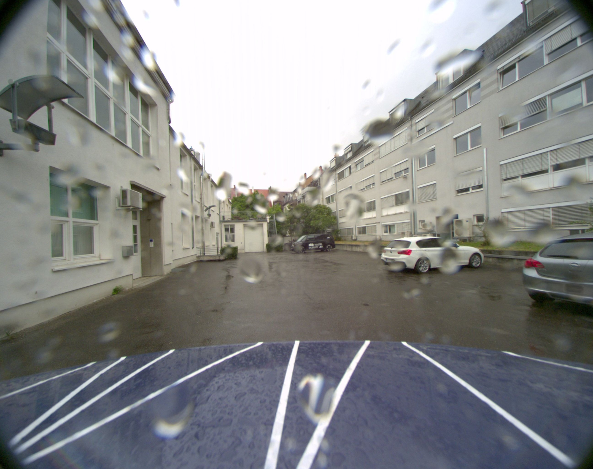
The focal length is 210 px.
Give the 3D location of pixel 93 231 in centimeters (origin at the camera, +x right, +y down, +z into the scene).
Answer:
(-569, -16, 579)

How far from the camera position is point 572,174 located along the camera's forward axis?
10.7 m

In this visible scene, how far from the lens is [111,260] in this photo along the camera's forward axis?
5.97m

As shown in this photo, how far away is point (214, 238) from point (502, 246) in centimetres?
2264

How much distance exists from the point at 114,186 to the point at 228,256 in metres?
10.3

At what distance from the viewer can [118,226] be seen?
6316 millimetres

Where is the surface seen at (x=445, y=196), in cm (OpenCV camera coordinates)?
(1203, -330, 1698)

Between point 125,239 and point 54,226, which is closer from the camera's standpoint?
point 54,226

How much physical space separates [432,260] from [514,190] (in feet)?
33.5

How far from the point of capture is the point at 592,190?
9988mm

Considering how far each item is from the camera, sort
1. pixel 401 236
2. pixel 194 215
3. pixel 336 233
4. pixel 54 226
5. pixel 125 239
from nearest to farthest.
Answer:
pixel 54 226 < pixel 125 239 < pixel 194 215 < pixel 401 236 < pixel 336 233

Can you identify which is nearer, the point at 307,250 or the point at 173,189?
the point at 173,189

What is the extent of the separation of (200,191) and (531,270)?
1872 centimetres

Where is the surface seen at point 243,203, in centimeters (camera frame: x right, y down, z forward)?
(-1463, -897, 5573)

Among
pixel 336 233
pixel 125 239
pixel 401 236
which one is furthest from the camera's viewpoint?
pixel 336 233

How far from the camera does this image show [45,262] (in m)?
4.14

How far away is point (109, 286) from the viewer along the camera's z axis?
5.87 metres

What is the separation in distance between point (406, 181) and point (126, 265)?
22.5m

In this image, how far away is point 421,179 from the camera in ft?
62.6

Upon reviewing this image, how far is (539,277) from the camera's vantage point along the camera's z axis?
411cm

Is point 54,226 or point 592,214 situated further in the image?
point 592,214

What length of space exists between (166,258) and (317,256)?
1115cm

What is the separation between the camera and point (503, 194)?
44.0ft
